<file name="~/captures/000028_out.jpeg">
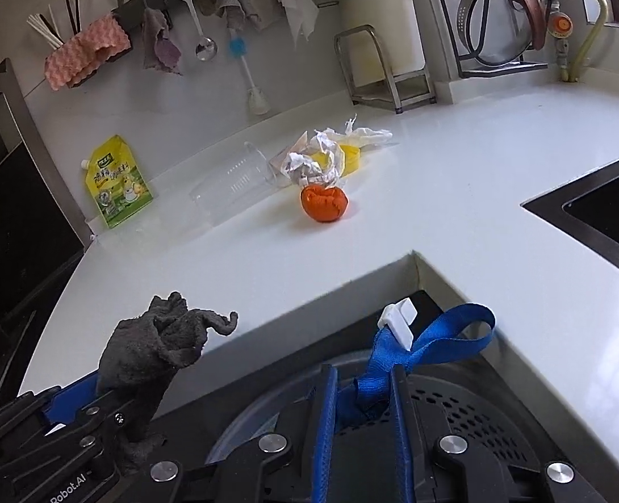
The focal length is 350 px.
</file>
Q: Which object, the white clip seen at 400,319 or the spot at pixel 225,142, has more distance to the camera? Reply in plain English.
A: The spot at pixel 225,142 is the farther one.
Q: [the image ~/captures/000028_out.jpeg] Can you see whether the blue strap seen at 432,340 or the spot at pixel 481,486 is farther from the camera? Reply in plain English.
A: the blue strap seen at 432,340
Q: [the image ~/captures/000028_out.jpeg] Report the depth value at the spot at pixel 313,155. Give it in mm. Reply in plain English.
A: Looks like 340 mm.
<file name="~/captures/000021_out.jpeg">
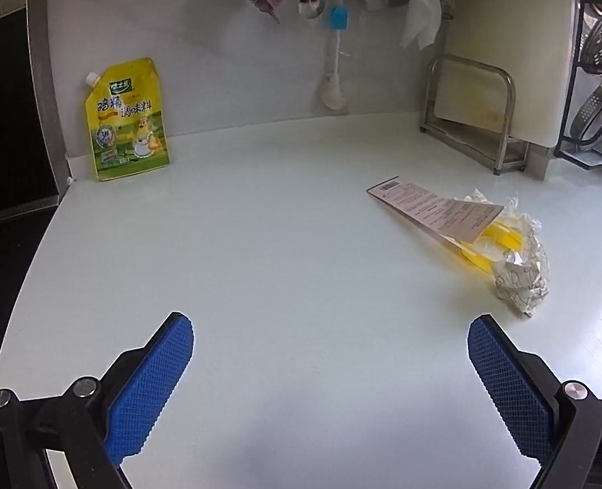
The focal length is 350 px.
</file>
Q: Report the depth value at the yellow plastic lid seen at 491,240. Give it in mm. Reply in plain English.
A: That's 334 mm.
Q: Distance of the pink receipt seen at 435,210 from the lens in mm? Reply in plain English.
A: The camera is 356 mm from the pink receipt seen at 435,210.
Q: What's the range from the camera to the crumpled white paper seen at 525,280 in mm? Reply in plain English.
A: Approximately 225 mm.
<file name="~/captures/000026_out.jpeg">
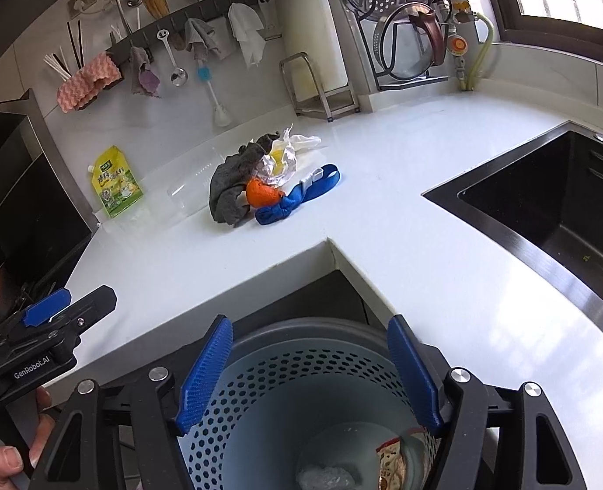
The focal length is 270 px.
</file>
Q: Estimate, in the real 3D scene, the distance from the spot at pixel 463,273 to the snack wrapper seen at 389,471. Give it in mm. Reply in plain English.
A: Around 318 mm.
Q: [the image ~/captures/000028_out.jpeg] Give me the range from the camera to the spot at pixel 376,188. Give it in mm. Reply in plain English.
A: 334 mm.
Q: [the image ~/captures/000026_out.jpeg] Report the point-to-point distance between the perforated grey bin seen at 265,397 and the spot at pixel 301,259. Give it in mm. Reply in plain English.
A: Close to 186 mm.
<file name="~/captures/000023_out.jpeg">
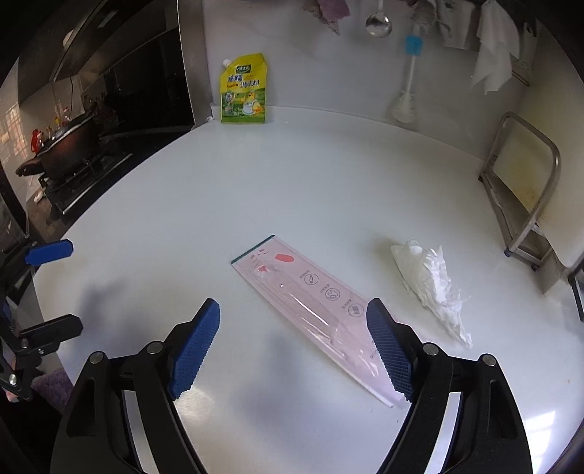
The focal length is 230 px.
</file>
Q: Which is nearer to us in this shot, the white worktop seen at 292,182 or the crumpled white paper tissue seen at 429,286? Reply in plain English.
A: The crumpled white paper tissue is closer to the camera.
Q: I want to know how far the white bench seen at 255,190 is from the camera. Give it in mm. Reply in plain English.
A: Roughly 278 mm from the viewpoint.
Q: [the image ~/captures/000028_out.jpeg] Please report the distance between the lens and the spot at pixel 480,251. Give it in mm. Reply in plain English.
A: It's 208 mm away.
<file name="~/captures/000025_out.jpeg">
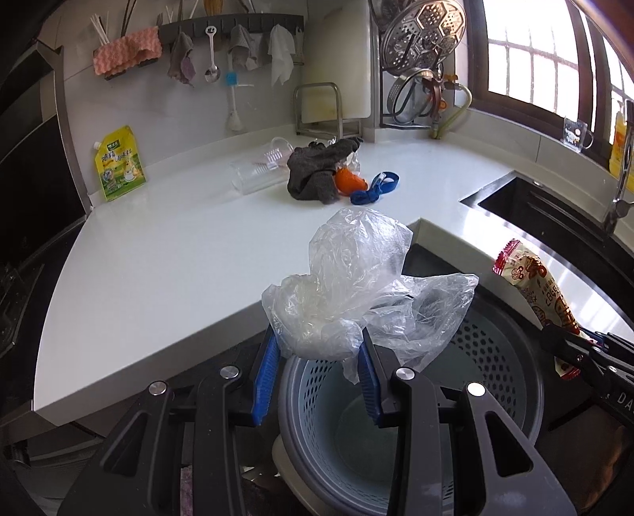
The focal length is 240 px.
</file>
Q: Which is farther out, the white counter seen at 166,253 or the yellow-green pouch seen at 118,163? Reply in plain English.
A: The yellow-green pouch is further.
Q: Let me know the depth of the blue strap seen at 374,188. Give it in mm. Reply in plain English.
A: It's about 288 mm away.
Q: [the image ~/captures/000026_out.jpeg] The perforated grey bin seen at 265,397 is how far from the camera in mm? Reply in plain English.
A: About 285 mm from the camera.
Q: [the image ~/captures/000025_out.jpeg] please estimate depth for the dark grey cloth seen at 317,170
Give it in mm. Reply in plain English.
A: Maybe 290 mm.
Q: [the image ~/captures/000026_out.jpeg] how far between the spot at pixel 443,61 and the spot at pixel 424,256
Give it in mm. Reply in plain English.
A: Estimated: 452 mm.
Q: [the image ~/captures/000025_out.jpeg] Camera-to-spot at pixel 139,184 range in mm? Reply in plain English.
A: It's roughly 480 mm from the lens.
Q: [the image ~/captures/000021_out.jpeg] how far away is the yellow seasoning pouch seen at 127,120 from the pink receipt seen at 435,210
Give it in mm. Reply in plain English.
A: It's about 453 mm.
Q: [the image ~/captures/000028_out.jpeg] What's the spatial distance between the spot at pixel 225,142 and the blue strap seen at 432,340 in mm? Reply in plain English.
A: I'd say 684 mm.
